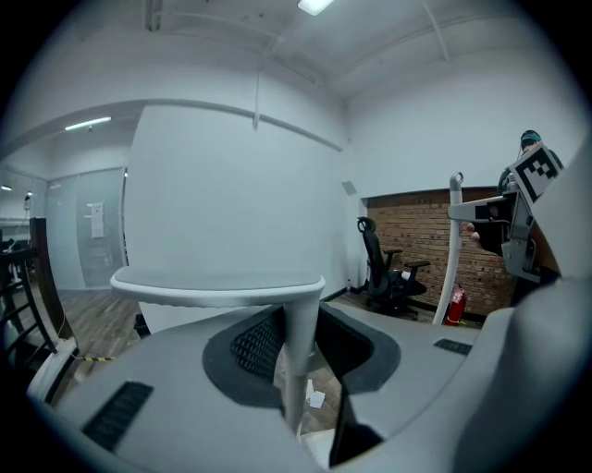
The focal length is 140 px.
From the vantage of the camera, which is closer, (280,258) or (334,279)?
(280,258)

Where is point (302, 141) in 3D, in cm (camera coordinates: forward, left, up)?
(140.4, -6.2, 106.4)

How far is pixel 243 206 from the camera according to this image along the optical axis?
43.55 inches

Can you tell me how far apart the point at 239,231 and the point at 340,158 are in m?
1.67

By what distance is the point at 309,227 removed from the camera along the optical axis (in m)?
1.51

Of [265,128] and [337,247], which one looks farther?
[337,247]

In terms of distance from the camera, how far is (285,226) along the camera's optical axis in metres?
1.34

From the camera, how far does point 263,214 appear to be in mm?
1209

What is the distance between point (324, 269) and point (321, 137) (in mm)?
1641

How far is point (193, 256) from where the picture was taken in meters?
0.90

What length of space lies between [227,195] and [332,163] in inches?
53.96

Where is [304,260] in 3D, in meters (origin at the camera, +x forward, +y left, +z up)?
(1.498, -0.080, -0.265)

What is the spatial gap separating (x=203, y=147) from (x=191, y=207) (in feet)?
1.61

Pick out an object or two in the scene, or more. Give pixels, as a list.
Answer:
- crossbar (217, 285)

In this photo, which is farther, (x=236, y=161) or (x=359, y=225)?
(x=359, y=225)

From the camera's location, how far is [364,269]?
1901 mm

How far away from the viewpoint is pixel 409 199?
4.517ft

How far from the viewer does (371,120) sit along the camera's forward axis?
4.838 ft
